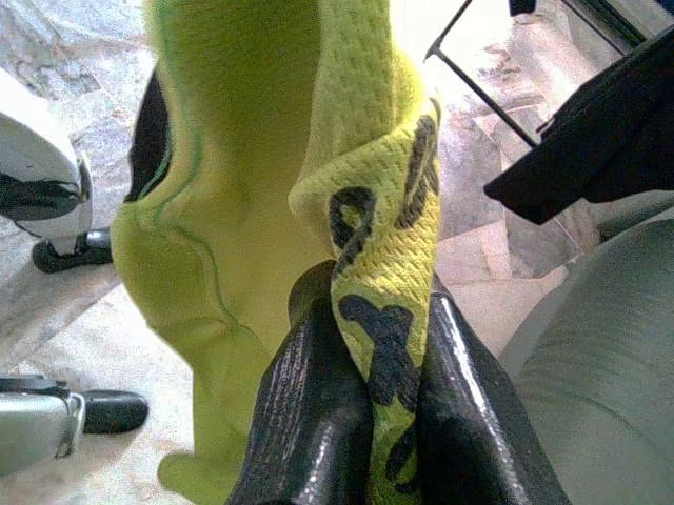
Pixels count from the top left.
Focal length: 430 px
[request] Looking at this photo, is point <25, 121> farther from the camera than point <556, 370>?
[reply] no
[request] Is the camera more than 100 cm away from point <609, 134>?
[reply] no
[request] Next, the distance between point <567, 428> and point <226, 240>. Report lengths in centimetres. No need to be exact.
[reply] Approximately 51 cm.
[request] What's the range from the camera to point <229, 270> in centimetres? No need to be exact.
[reply] 12 cm.
[request] Judge whether point <181, 296> lies more than 5 cm away from the camera.
[reply] yes
[request] Depth estimate for point <226, 240>, please. Report lengths in centimetres. No need to be exact.
[reply] Depth: 11 cm.
